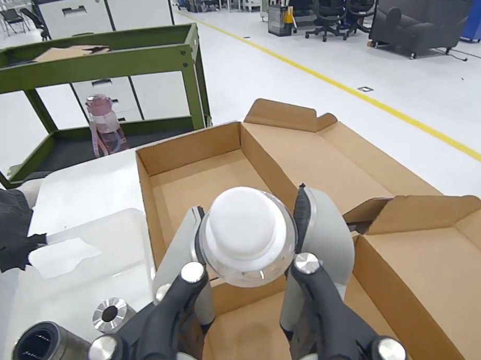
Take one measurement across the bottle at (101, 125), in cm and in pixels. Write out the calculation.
Physical span ≈ 9.4 cm
Edge pixels: (91, 129), (117, 119)
Span in the image = sqrt((117 - 91)^2 + (129 - 119)^2) = 28 px
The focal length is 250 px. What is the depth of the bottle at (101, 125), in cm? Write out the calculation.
Distance = focal length * physical span / span in the image = 250 * 9.4 / 28 = 83.9 cm
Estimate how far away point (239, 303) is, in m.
0.311
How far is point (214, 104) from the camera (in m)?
2.100
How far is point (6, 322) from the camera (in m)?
0.313
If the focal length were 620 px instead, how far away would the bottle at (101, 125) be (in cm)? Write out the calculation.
Distance = focal length * physical span / span in the image = 620 * 9.4 / 28 = 208.1 cm
